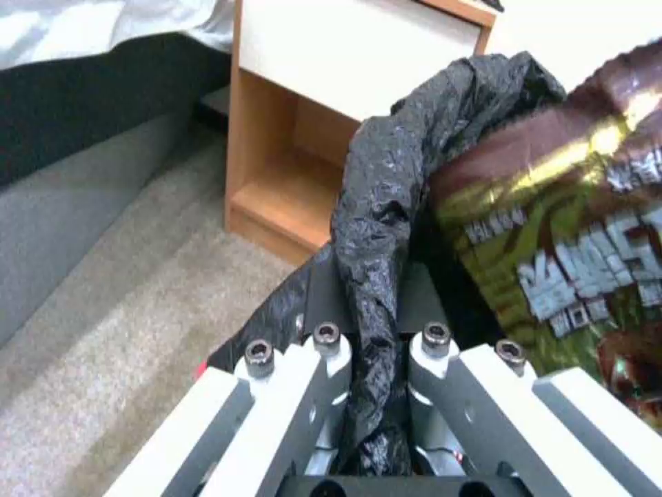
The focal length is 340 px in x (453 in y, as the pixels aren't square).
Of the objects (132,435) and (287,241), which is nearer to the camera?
(132,435)

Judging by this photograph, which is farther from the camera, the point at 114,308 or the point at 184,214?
the point at 184,214

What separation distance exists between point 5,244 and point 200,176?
1.493ft

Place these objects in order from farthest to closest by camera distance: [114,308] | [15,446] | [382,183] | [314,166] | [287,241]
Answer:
[314,166]
[287,241]
[114,308]
[15,446]
[382,183]

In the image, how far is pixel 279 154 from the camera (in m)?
0.861

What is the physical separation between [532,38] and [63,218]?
90.0 cm

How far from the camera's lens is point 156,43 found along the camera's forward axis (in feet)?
1.656

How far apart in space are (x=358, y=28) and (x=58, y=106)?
1.307 feet

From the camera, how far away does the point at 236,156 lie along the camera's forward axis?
2.199 ft

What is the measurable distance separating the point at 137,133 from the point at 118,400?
409 mm

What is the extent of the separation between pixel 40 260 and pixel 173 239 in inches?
8.75

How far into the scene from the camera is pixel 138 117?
0.543 metres

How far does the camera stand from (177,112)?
0.857 m

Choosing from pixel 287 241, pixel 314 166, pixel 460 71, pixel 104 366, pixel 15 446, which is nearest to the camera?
pixel 460 71

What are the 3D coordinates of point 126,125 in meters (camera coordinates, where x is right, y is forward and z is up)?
(-0.326, 0.526, 0.149)

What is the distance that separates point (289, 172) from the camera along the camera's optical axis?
823 mm

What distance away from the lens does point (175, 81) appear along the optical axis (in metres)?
0.589

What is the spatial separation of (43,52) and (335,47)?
1.171ft

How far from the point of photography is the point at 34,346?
18.62 inches

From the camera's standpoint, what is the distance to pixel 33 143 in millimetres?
397

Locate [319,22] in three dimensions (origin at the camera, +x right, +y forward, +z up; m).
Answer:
(-0.021, 0.511, 0.263)

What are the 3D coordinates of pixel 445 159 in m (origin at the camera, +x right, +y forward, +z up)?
(0.049, 0.146, 0.030)
